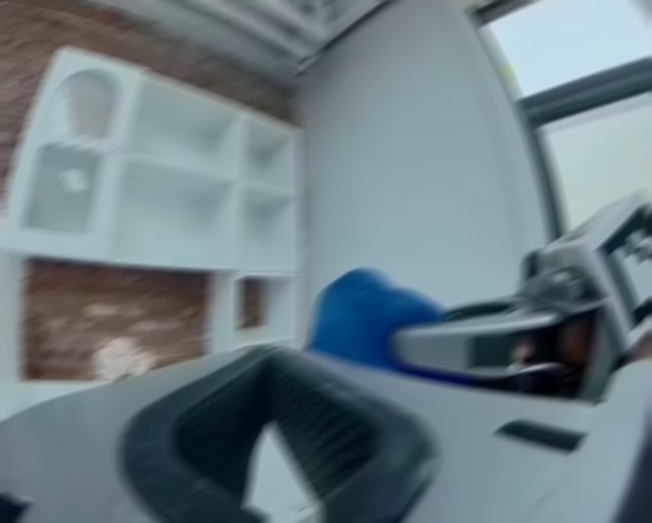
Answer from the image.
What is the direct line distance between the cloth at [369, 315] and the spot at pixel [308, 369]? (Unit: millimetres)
Around 91 mm.
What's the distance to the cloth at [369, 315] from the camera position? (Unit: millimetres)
181 mm from the camera.
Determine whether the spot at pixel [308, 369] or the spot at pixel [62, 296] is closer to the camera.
The spot at pixel [308, 369], it seems.
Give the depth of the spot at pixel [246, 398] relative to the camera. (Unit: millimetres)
Estimated at 90 mm.
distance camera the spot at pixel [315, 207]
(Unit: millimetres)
Roughly 1446 mm.
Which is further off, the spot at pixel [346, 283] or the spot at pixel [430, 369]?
The spot at pixel [346, 283] is the more distant one.
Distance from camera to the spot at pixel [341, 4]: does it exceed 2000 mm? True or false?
False.
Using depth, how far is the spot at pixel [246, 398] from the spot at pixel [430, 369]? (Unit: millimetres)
Around 119 mm, point to point.
